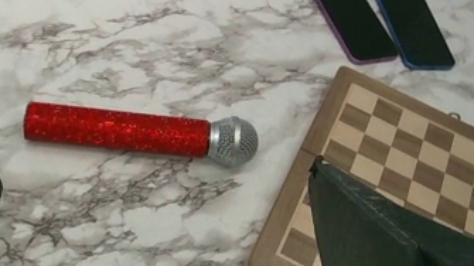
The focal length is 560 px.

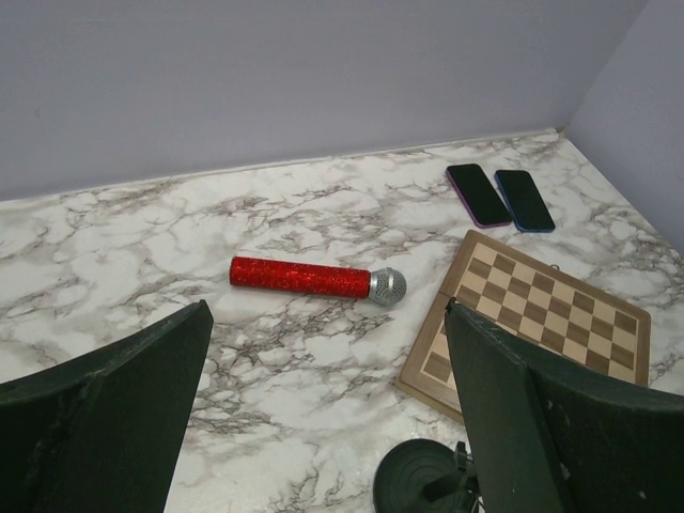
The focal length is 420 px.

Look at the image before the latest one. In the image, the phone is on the right.
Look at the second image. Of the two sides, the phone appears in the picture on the right.
